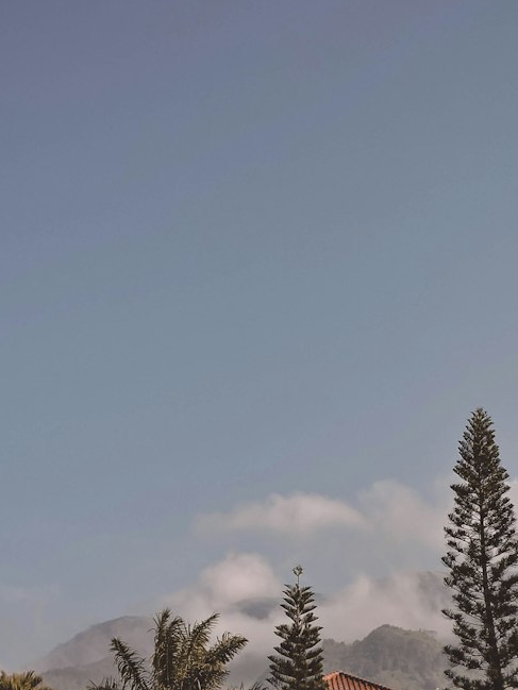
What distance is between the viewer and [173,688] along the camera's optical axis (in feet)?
90.8

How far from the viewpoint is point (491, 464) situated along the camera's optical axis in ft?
106

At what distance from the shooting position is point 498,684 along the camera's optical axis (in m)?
29.5

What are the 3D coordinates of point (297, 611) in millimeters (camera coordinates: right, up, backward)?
(1097, -7699, -31515)

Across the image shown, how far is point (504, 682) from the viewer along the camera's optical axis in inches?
1160

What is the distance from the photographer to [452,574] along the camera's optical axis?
31000 mm

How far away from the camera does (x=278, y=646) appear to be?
30.2m

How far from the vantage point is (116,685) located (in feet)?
93.1

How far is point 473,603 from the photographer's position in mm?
30722

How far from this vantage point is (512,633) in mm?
30029
